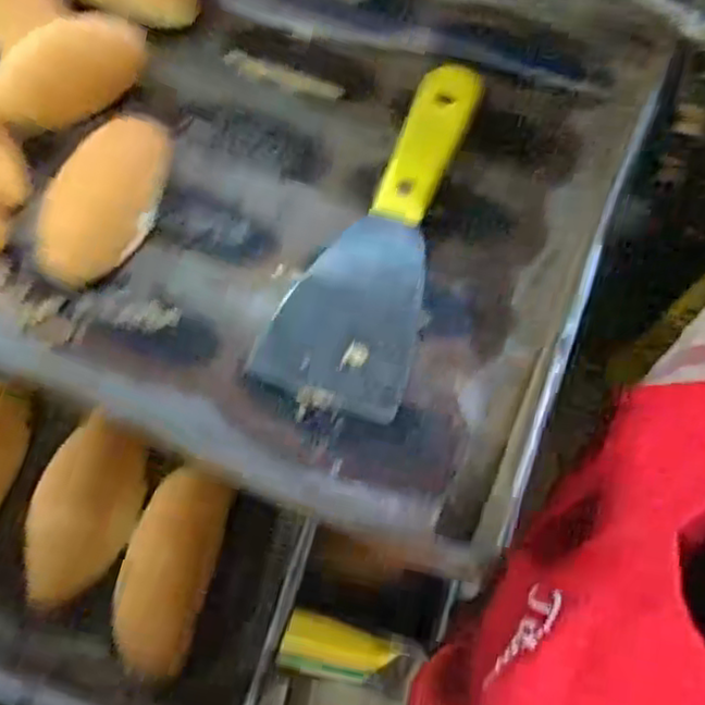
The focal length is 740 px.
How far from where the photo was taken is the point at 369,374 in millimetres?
350

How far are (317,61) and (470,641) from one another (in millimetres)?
327

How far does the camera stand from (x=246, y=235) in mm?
382

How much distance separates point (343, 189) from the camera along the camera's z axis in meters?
0.398

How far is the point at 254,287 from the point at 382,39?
0.190 meters

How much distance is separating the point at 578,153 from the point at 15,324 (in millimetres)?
307

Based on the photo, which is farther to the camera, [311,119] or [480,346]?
[311,119]

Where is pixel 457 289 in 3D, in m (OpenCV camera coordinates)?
(0.052, -0.031, 0.369)

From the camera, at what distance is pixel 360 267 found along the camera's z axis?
371mm

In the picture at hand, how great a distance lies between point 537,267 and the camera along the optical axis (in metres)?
0.377

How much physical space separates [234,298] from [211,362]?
0.120 feet

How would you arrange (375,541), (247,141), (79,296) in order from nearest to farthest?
(375,541) → (79,296) → (247,141)

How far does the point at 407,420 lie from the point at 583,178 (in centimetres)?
17.1

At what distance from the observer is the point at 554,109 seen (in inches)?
16.62

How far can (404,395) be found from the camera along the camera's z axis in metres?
0.347

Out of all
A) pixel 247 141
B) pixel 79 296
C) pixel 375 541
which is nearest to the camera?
pixel 375 541

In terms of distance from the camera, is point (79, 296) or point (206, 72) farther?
point (206, 72)

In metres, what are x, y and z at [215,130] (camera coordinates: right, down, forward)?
(-0.076, -0.124, 0.412)

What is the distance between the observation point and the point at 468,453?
33.4 centimetres

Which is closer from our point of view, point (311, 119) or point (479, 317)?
point (479, 317)

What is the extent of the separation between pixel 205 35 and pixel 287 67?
52 millimetres

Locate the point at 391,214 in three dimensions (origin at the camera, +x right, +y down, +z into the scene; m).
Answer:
(0.019, -0.069, 0.374)

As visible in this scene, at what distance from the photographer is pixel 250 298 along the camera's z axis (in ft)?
1.214
